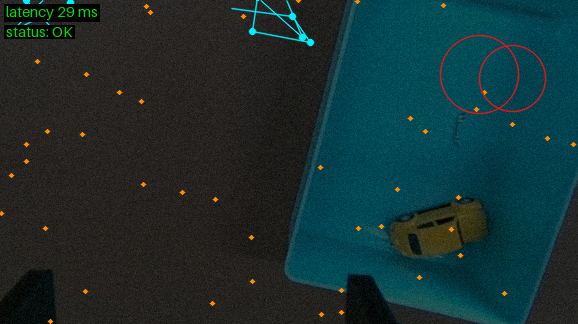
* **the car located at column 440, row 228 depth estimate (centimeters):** 53.8
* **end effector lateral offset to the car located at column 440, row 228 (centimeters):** 23.5 right
